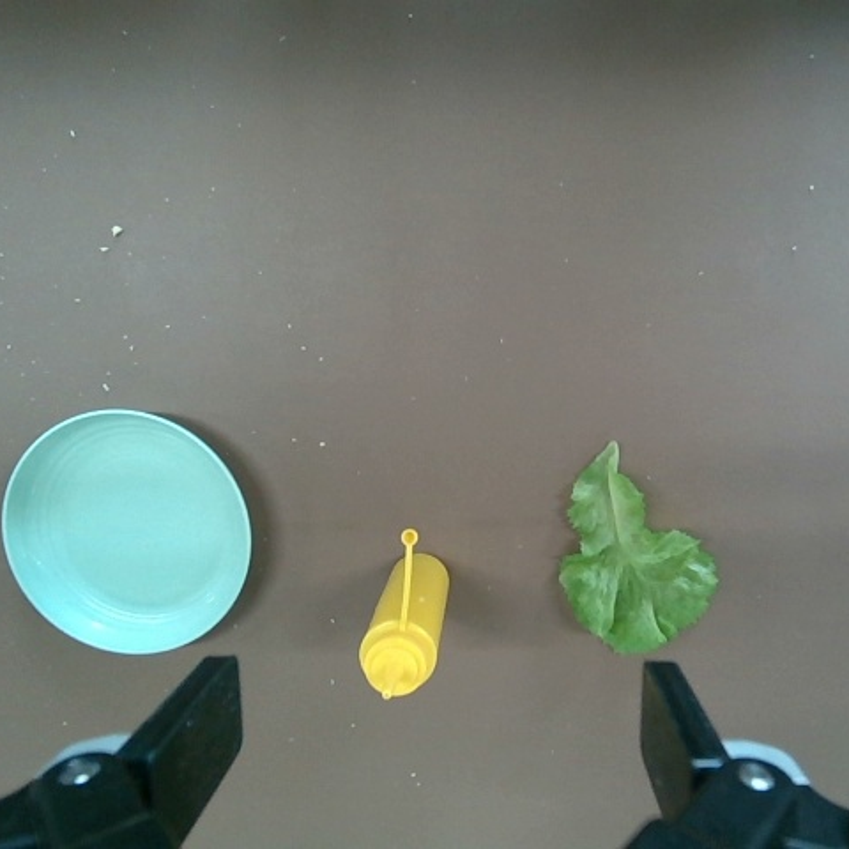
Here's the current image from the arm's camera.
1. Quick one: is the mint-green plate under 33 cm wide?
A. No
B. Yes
B.
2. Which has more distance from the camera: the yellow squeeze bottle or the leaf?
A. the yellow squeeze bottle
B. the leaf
B.
